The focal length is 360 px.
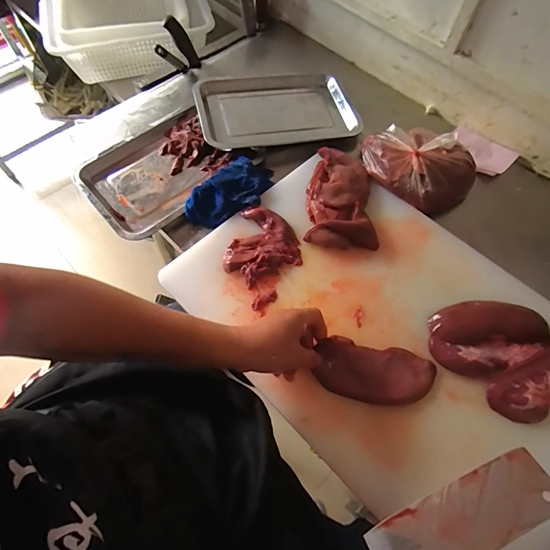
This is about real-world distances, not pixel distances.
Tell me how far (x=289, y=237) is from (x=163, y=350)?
0.282 metres

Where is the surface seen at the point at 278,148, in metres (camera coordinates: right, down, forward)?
(0.007, -0.236, 0.675)

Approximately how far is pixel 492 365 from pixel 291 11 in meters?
0.882

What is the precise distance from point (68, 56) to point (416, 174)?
30.46 inches

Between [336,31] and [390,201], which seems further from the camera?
[336,31]

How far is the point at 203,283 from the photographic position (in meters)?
0.548

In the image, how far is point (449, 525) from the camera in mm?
374

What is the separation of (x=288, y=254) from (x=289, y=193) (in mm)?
117

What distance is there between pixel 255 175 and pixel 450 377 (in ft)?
1.437

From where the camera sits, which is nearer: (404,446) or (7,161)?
(404,446)

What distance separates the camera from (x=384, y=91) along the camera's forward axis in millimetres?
796

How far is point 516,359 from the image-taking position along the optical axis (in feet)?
1.595

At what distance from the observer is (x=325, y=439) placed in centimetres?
44.9

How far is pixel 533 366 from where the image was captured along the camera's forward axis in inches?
18.55

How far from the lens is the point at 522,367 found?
47.5 cm

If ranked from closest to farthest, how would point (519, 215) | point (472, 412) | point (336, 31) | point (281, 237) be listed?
point (472, 412) < point (281, 237) < point (519, 215) < point (336, 31)

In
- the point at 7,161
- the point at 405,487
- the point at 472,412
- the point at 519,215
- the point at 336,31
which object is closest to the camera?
the point at 405,487

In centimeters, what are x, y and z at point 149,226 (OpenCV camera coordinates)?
(-20.8, -8.1, 60.1)

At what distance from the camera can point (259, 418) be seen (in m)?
0.570

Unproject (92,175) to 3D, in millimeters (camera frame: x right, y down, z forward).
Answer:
(-329, -179, 652)

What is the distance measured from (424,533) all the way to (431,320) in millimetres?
261

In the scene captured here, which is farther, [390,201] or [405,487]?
[390,201]

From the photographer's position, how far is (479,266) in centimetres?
56.5
